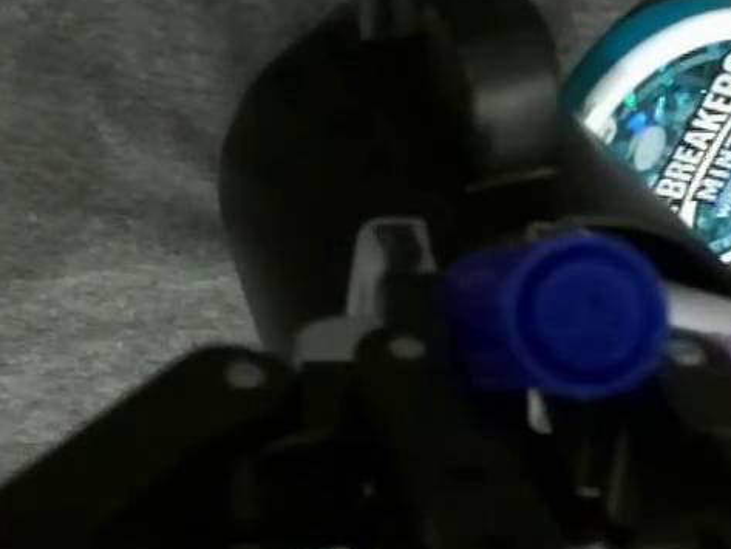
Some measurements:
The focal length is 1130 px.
**Question:** Estimate the blue cap's real width, not how big it looks in the image.
**Answer:** 0.026 m

**Question:** How far does the round mint tin lie from the point of view of this shot?
**Answer:** 0.281 m

**Question:** If I'm looking through this camera, how far away is the blue cap?
**Answer:** 0.136 m

